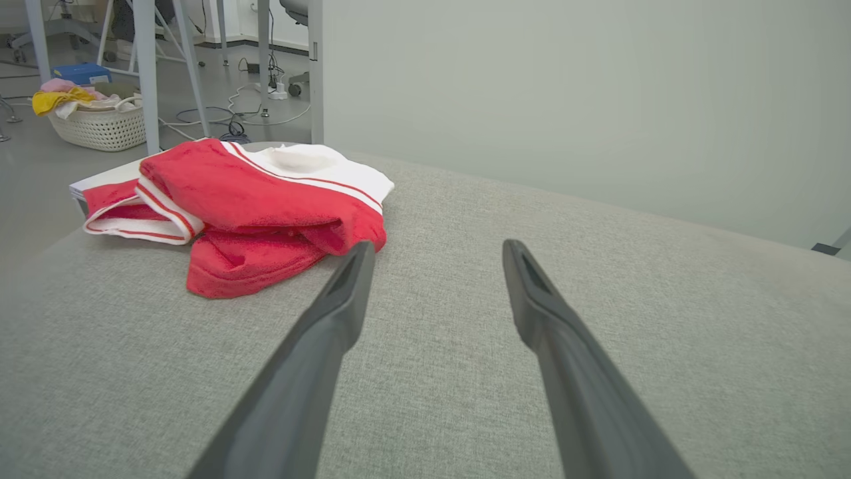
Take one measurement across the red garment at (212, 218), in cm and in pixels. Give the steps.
Real span ≈ 23.5 cm
Opposite edges: (92, 211), (383, 228)
Apparent span = √((383 - 92)² + (228 - 211)²) = 291 px
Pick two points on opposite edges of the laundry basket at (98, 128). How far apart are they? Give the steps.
Real span ≈ 12.9 cm
Opposite edges: (95, 110), (102, 150)
Apparent span = √((102 - 95)² + (150 - 110)²) = 41 px
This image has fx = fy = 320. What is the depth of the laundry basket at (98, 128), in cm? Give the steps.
Distance from the camera = focal length · real span / apparent span = 320 · 12.9 / 41 = 100.7 cm
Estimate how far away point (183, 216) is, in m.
0.239
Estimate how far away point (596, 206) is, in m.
0.441
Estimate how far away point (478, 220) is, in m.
0.347
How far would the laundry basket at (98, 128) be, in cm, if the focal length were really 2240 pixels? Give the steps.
Distance from the camera = focal length · real span / apparent span = 2240 · 12.9 / 41 = 704.8 cm
